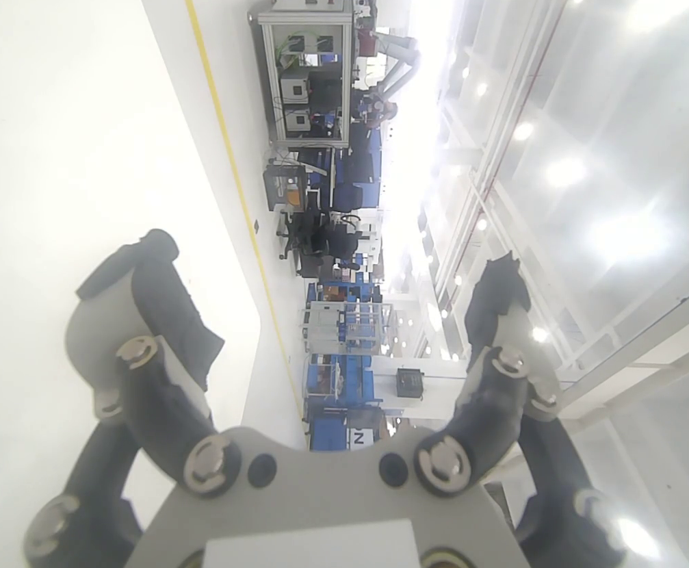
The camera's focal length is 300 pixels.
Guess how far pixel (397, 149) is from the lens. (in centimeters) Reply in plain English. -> From the lens, pixel (397, 149) is about 608.2 centimeters away.
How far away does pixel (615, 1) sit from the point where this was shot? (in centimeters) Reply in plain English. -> Pixel (615, 1) has a depth from the camera of 342.7 centimeters.
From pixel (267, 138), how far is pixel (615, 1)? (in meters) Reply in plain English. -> The estimated distance from pixel (615, 1) to pixel (267, 138) is 4.505 meters.
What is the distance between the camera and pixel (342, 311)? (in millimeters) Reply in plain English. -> The camera is separated from pixel (342, 311) by 6705 millimeters.
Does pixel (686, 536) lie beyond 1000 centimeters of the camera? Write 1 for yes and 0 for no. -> 0
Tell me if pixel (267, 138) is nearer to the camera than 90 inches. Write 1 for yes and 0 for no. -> 0
